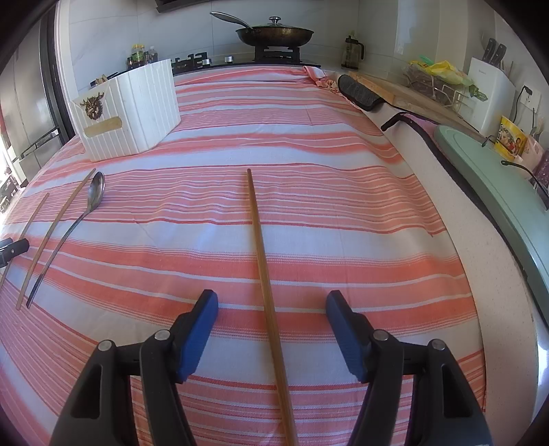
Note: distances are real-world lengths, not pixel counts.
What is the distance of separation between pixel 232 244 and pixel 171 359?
9.1 centimetres

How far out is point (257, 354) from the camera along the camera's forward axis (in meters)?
0.099

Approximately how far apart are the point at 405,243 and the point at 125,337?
205mm

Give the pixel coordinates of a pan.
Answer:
(274, 33)

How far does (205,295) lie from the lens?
106 mm

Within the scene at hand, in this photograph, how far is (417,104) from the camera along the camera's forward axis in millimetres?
199

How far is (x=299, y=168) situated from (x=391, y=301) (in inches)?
5.68

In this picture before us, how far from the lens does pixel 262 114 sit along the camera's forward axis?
29.3 centimetres

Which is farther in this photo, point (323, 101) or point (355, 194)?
point (323, 101)

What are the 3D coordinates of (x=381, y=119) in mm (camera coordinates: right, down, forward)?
(166, -177, 250)

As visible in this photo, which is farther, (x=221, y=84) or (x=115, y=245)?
(x=221, y=84)

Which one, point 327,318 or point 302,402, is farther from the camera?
point 327,318

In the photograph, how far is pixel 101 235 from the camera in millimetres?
148

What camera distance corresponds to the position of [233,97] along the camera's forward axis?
1.234 feet

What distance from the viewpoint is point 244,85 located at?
463mm

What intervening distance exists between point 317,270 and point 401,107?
0.845 feet

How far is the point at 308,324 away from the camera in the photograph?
0.109 metres

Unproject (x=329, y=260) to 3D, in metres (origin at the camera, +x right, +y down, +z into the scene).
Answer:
(0.038, 0.015, 0.135)
